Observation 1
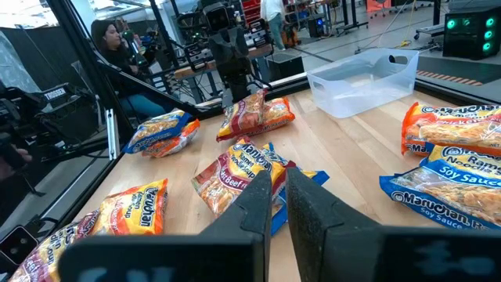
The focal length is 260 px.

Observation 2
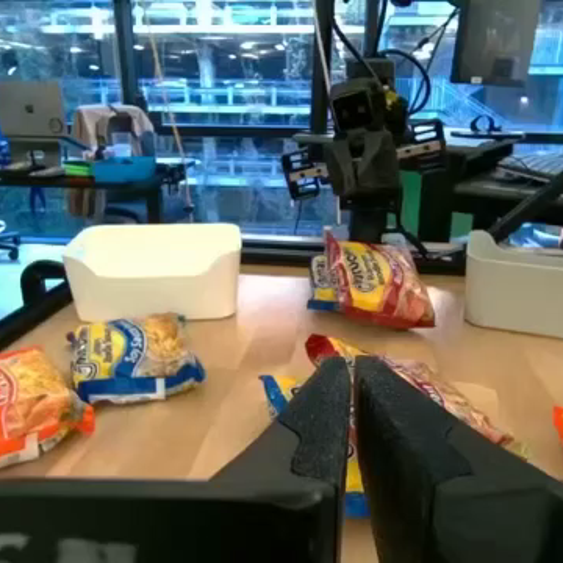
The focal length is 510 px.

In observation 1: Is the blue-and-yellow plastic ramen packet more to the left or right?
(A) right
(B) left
(A)

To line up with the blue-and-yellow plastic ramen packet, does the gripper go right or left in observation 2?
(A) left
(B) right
(A)

